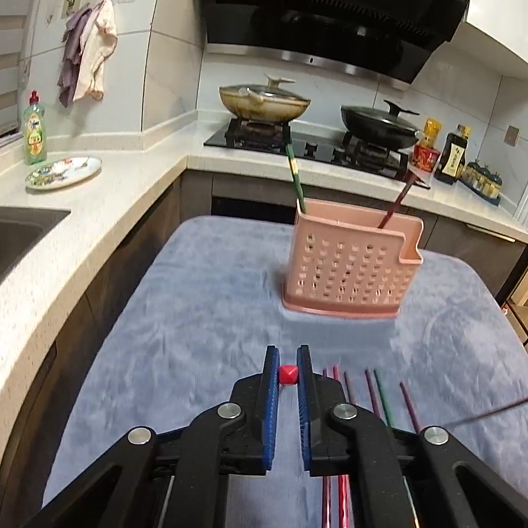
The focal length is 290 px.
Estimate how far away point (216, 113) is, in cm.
115.9
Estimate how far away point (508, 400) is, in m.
0.323
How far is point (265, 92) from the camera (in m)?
0.780
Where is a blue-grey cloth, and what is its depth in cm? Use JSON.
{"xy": [200, 321], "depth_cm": 37.4}
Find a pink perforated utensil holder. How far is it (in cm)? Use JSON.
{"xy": [349, 267], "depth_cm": 37.6}
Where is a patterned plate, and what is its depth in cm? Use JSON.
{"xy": [65, 173], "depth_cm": 51.6}
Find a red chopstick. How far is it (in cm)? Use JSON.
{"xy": [340, 501], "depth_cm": 21.7}
